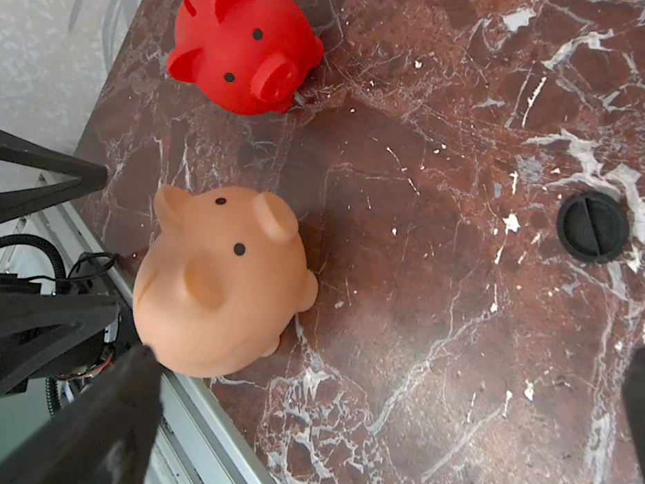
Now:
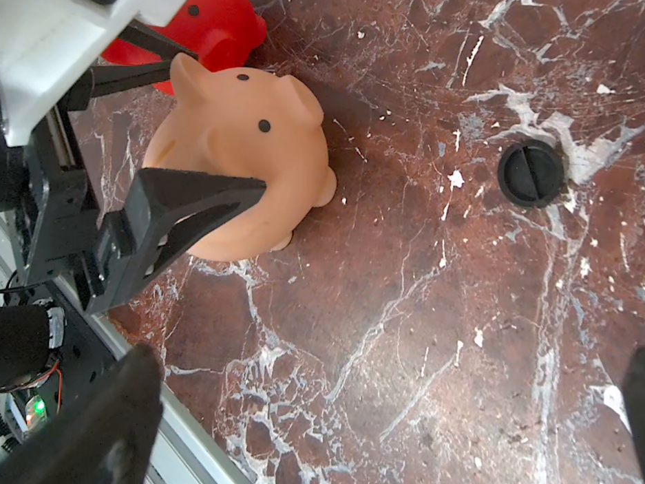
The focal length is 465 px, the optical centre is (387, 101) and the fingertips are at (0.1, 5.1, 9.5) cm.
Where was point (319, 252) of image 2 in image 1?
[367, 280]
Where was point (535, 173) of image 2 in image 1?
[596, 226]
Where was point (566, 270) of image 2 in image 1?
[626, 332]
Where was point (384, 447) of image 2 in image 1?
out of view
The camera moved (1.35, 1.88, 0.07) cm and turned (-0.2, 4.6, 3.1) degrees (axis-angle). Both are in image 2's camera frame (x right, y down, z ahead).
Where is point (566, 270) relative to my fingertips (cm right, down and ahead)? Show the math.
Same point in image 1: (626, 332)
Lens distortion: small, but non-square pixels can throw off triangulation
Depth ≈ 24.0 cm
Right of the camera ≈ 9.2 cm
Down from the camera ≈ 8.1 cm
Offset = (right, down, depth) - fingertips = (9.2, 8.1, 24.0) - (0.1, 5.1, 9.5) = (9.1, 3.0, 14.5) cm
Between the fingers? no
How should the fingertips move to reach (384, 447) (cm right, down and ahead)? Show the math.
Same point in image 1: out of view, so can't triangulate
Depth ≈ 26.5 cm
Right of the camera ≈ -0.2 cm
Down from the camera ≈ 18.4 cm
Offset = (right, down, depth) - fingertips = (-0.2, 18.4, 26.5) - (0.1, 5.1, 9.5) = (-0.3, 13.3, 17.0) cm
Between the fingers? no
